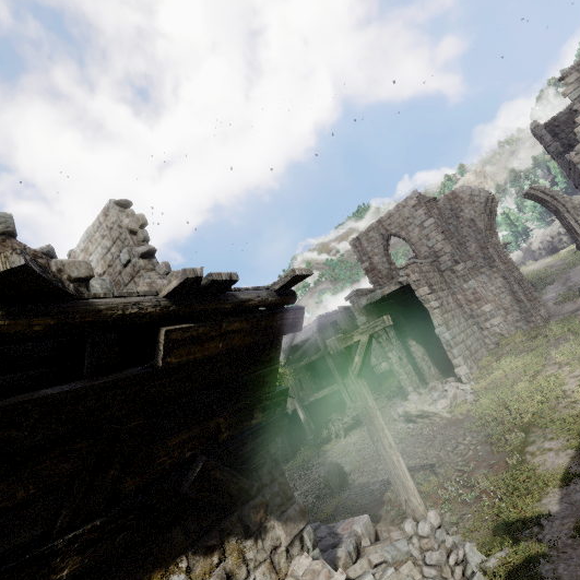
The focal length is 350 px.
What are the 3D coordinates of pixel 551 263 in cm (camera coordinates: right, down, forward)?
(2972, -301, 3928)

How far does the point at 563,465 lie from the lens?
744 centimetres

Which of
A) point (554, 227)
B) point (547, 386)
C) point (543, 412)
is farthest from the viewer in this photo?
point (554, 227)

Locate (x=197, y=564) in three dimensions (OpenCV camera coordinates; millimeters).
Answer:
(-1246, 3679, 4856)

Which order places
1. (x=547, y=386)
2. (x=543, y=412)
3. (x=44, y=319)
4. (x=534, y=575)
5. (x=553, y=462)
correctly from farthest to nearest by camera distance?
(x=547, y=386) → (x=543, y=412) → (x=553, y=462) → (x=534, y=575) → (x=44, y=319)

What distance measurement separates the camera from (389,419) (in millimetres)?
18661

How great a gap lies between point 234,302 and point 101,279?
2.54 metres

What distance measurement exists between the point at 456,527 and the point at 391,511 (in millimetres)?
2394

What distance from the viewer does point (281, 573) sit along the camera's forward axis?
561 centimetres

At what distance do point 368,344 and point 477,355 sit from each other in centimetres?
1471

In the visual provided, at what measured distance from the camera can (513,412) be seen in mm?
11332

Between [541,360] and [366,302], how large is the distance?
8157mm

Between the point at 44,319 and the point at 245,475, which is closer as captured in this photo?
the point at 44,319

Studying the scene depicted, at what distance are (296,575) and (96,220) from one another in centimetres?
948

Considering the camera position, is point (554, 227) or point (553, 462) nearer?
point (553, 462)

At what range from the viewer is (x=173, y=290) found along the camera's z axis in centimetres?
394

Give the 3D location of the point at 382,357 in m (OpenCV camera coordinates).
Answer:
(14.99, 10.87, 56.61)

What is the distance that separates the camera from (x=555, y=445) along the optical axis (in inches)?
332

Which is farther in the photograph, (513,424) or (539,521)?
(513,424)

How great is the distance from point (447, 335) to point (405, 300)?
6729 millimetres

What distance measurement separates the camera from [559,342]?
48.8 ft

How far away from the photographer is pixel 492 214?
2031 cm

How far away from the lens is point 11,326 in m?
2.87
